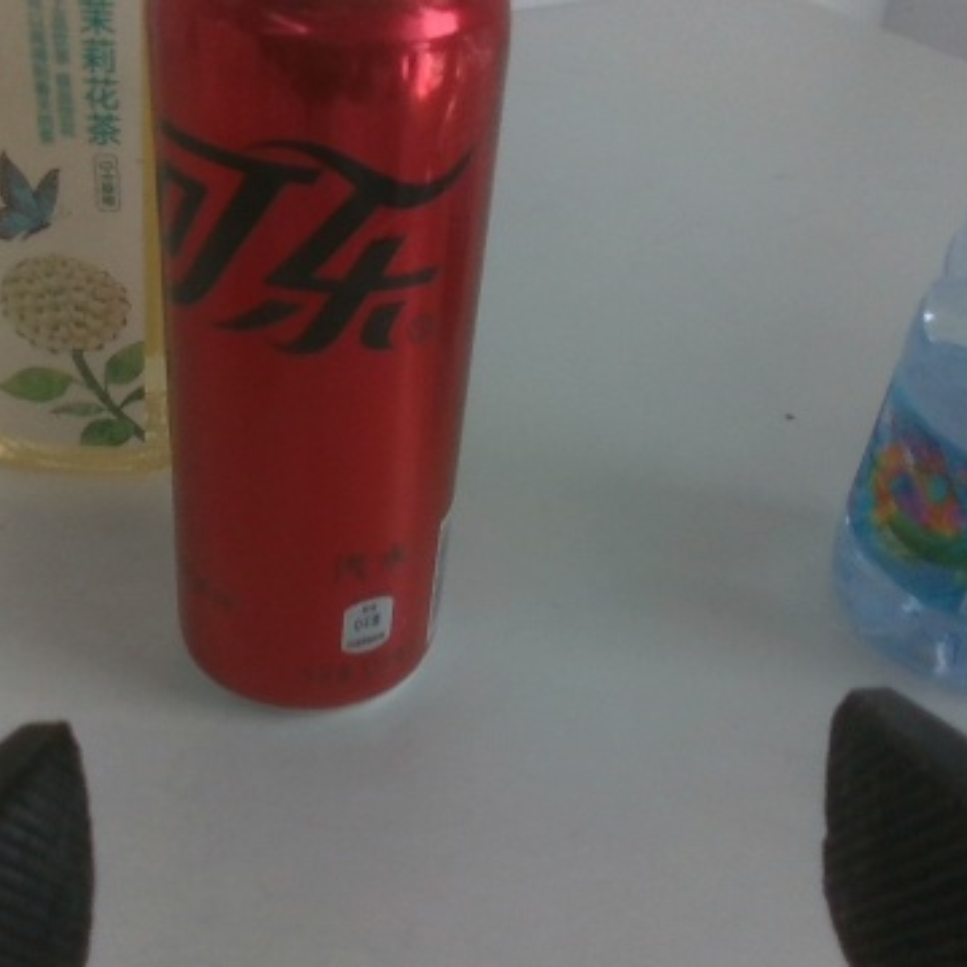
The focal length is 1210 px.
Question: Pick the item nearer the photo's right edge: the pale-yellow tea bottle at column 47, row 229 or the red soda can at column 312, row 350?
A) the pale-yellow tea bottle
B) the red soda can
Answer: B

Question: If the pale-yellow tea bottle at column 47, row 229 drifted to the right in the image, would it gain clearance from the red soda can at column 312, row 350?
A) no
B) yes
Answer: A

